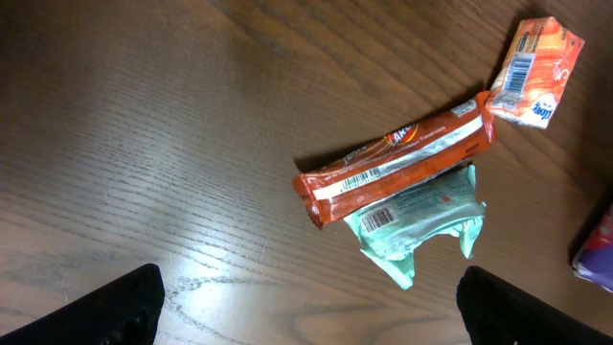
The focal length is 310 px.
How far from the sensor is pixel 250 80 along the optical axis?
0.221m

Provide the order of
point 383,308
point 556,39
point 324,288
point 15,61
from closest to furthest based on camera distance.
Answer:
point 15,61 < point 556,39 < point 324,288 < point 383,308

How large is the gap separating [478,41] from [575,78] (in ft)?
0.368

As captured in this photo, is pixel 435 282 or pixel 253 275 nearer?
pixel 253 275

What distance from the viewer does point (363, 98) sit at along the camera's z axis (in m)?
0.242

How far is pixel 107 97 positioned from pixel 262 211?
136mm

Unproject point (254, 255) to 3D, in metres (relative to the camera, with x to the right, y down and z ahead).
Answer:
(-0.047, 0.070, 0.266)

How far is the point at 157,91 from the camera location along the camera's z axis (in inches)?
8.26

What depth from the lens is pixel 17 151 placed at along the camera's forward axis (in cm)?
20.3

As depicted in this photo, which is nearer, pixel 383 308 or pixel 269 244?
pixel 269 244

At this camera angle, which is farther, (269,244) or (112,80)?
(269,244)

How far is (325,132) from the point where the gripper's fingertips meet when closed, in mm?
164

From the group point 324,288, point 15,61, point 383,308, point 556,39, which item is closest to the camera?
point 15,61

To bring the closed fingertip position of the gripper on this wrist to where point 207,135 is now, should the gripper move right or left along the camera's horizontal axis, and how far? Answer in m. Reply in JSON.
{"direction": "left", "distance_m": 0.073}

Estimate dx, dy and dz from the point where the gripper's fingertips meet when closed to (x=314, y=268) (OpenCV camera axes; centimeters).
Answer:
(0.6, 5.3, 18.9)

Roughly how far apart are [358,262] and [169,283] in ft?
0.548

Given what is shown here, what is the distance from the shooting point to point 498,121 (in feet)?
0.905

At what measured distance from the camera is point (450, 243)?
310 millimetres

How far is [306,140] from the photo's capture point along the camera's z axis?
243 millimetres

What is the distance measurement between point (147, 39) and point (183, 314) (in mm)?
222

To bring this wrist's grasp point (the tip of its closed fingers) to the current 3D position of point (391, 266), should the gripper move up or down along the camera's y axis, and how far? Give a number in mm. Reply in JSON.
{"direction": "down", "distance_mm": 39}

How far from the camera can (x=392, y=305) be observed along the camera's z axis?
1.050ft

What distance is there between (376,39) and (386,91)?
39mm

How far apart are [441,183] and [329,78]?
12.6 cm

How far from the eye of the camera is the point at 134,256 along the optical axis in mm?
244

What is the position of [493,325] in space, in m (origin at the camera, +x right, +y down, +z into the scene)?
(0.048, 0.039, 0.080)

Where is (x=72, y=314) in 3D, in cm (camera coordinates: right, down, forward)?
(-5.0, 3.0, 6.5)
